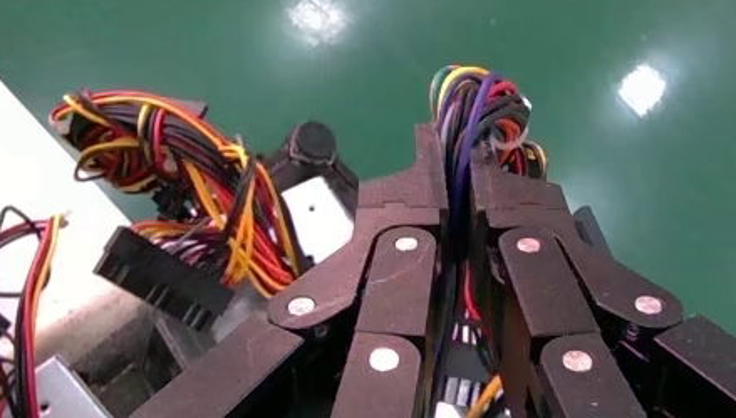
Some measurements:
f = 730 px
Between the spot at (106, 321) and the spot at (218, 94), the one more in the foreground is the spot at (106, 321).
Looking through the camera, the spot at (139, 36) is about 1.52 m away.
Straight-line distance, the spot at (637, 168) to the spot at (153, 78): 1.22 m.
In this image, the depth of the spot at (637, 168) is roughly 1.88 m.
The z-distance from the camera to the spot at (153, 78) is 1.50 m.
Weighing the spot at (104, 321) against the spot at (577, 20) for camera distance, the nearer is the spot at (104, 321).
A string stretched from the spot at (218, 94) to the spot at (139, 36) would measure 0.20 m.
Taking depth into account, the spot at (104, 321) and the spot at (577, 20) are 1.95 m apart.
